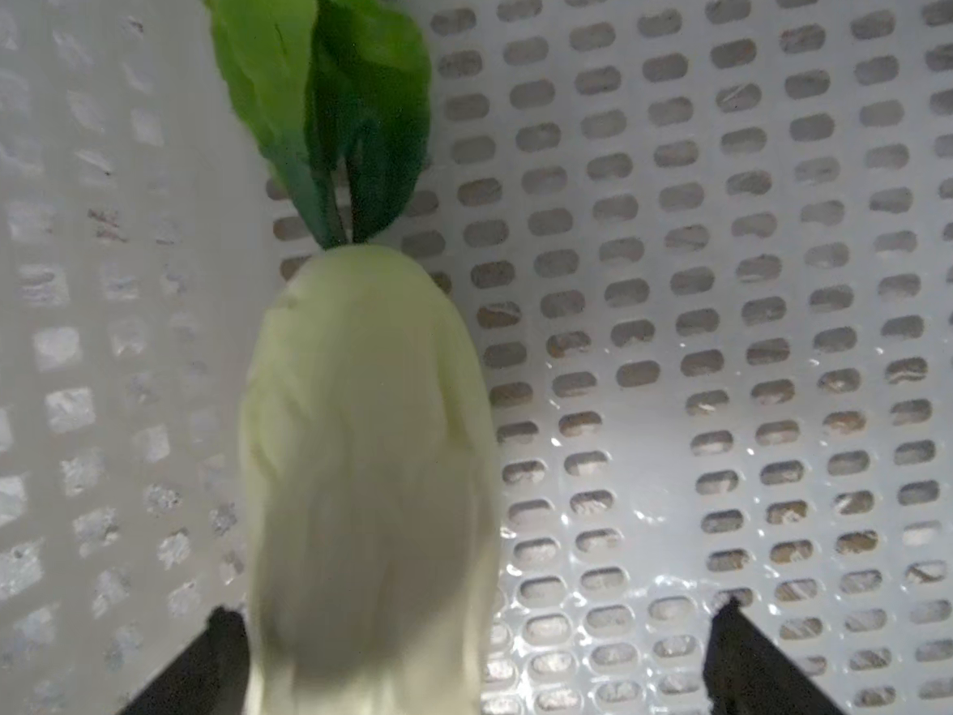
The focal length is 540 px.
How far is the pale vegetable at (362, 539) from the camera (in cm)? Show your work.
True span: about 4.2 cm
Opposite edges: (249, 541), (497, 537)
Span in the image = sqrt((497 - 249)^2 + (541 - 537)^2) = 248 px
Distance from the camera = focal length * true span / span in the image = 540 * 4.2 / 248 = 9.1 cm
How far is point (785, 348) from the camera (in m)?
0.133
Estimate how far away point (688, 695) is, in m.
0.140
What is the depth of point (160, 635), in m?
0.102
